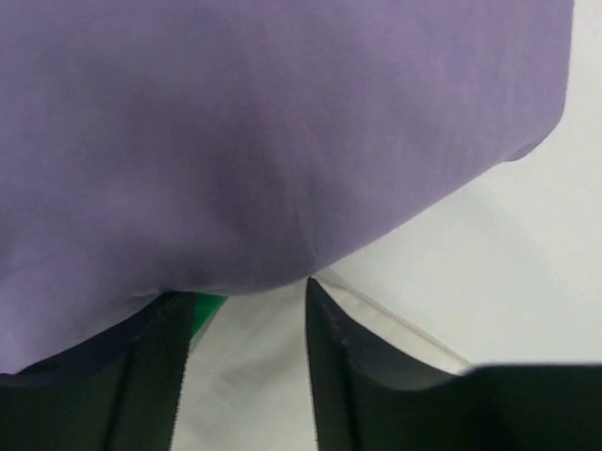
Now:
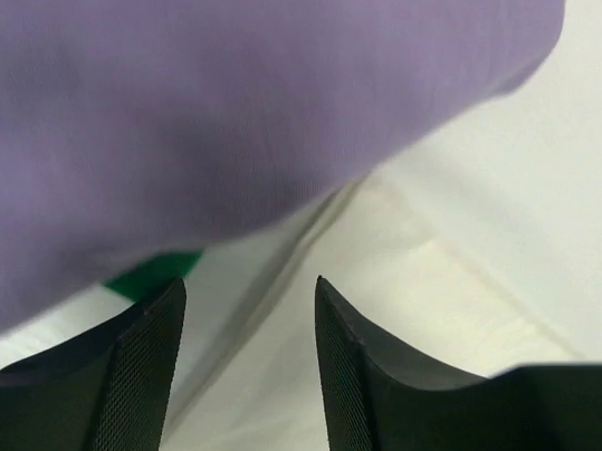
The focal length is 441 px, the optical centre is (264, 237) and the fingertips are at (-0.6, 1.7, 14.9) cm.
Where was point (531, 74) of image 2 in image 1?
[534, 147]
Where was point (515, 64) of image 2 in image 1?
[519, 142]
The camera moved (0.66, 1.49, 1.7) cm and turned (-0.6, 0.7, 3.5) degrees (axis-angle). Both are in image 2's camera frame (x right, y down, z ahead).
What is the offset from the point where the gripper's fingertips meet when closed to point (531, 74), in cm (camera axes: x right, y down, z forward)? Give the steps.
In image 1: (534, 147)
Lens distortion: small
Without the rotation = (534, 147) rotated by (0.6, -0.7, -3.5) degrees = (521, 127)
Parallax in y = 127 - 74 = 53 px
Pixels from centre = 127 - 237 = -110 px
Depth = (focal length × move down - pixels from centre × move ahead) / parallax = (441 × 1.49 - (-110) × 1.7) / 53 = (657.09 - (-187)) / 53 = 844.09 / 53 = 15.9 cm
Right of the camera ≈ 9.8 cm
Down from the camera ≈ -6.0 cm
From the fingertips = (right, down, depth) - fingertips = (9.8, -6.0, 15.9) - (-0.6, 1.7, 14.9) = (10.4, -7.7, 1.0) cm
Is that point where the fingertips would close? no
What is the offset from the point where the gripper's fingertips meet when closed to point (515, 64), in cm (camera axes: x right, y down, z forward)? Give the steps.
In image 1: (519, 142)
Lens distortion: small
Without the rotation = (519, 142) rotated by (0.6, -0.7, -3.5) degrees = (506, 123)
Parallax in y = 123 - 64 = 59 px
Pixels from centre = 123 - 237 = -114 px
Depth = (focal length × move down - pixels from centre × move ahead) / parallax = (441 × 1.49 - (-114) × 1.7) / 59 = (657.09 - (-193.8)) / 59 = 850.89 / 59 = 14.4 cm
Right of the camera = (x - centre x) × depth / focal length = (515 - 264) × 14.4 / 441 = 8.2 cm
Down from the camera = (y - centre y) × depth / focal length = (64 - 237) × 14.4 / 441 = -5.6 cm
From the fingertips = (right, down, depth) - fingertips = (8.2, -5.6, 14.4) - (-0.6, 1.7, 14.9) = (8.8, -7.3, -0.5) cm
Is that point where the fingertips would close? no
